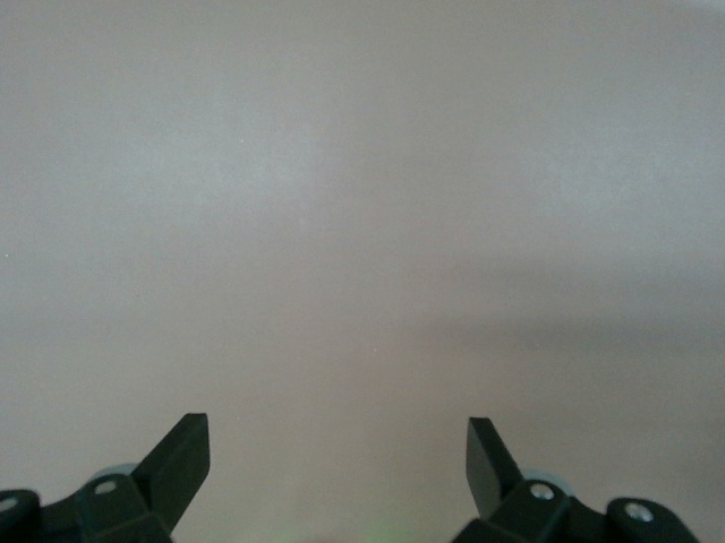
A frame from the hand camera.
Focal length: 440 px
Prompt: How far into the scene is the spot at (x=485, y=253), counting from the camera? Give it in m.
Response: 0.619 m

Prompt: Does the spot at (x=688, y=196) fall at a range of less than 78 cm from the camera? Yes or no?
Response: yes

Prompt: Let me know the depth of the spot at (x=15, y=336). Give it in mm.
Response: 651 mm

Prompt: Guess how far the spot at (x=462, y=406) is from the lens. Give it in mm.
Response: 650 mm

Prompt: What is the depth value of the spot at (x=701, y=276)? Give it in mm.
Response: 617 mm

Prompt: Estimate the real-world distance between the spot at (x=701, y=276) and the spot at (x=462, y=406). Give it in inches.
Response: 15.2 in

